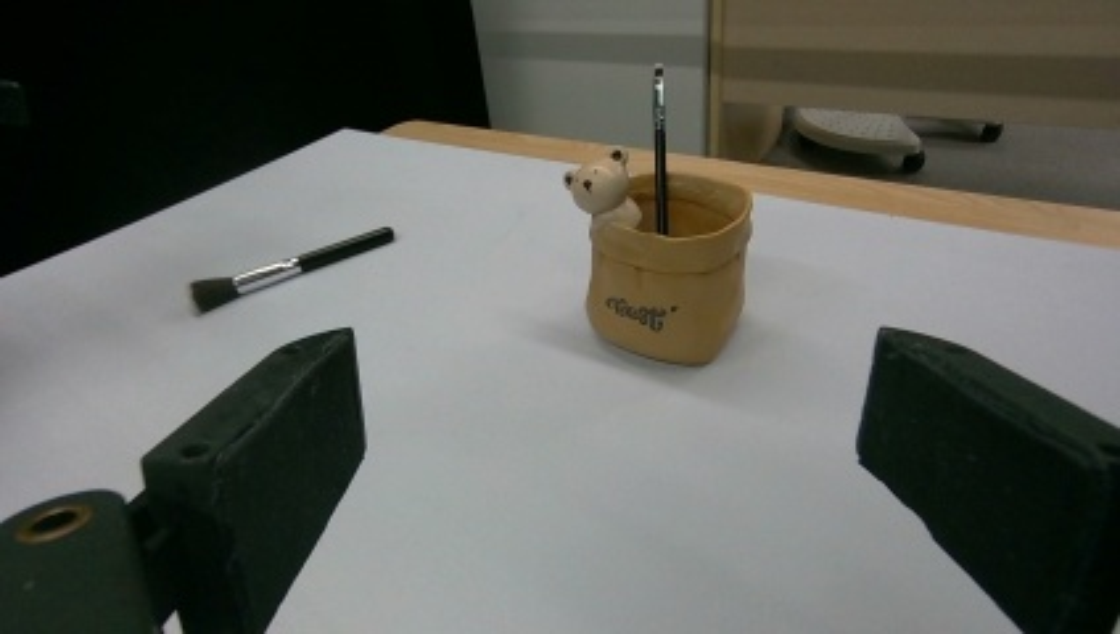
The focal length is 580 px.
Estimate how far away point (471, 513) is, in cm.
24.0
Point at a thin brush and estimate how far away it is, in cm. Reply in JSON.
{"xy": [215, 291], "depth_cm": 39.9}
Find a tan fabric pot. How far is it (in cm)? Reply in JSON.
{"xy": [666, 289], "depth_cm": 26.7}
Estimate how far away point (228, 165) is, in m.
1.188
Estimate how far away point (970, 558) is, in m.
0.077
